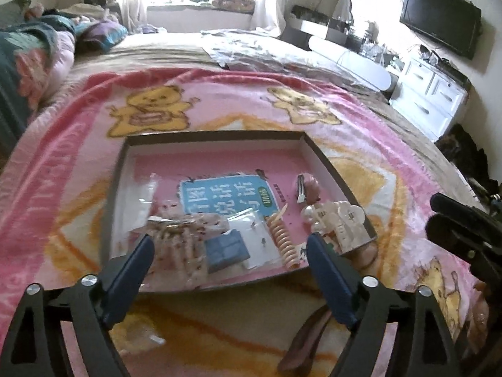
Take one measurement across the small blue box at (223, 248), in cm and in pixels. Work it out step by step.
Actual size ≈ 3.1 cm
Edge pixels: (218, 236), (230, 266)
Size in pixels = √((230 − 218)² + (266 − 236)²) = 32 px
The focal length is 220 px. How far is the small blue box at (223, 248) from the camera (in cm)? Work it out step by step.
Distance from the camera = focal length × actual size ÷ size in pixels = 220 × 3.1 ÷ 32 = 21.3 cm
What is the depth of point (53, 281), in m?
0.166
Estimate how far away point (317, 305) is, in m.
0.191
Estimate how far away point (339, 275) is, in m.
0.077
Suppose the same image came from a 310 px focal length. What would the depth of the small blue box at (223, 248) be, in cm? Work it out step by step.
Distance from the camera = focal length × actual size ÷ size in pixels = 310 × 3.1 ÷ 32 = 30.0 cm
